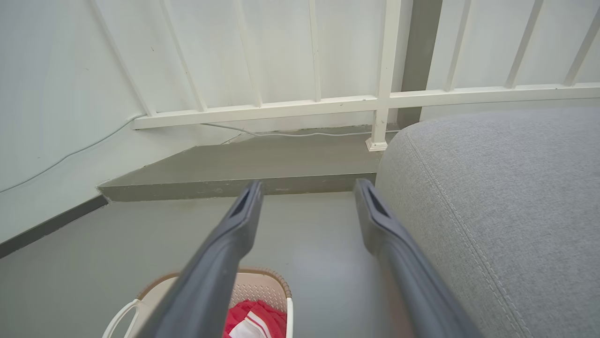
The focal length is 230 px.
Along the camera's viewing axis, the surface at 291,274 is 547mm out.
The distance from the camera to the surface at 495,25 is 641mm.
A string stretched from the surface at 495,25 to the surface at 440,91 would measure 233mm.
The surface at 472,246 lies at roughly 226mm from the camera.
The surface at 251,114 sits 756mm from the camera.
Measured point to point, the surface at 472,246 and the surface at 358,34 are 822mm apart.
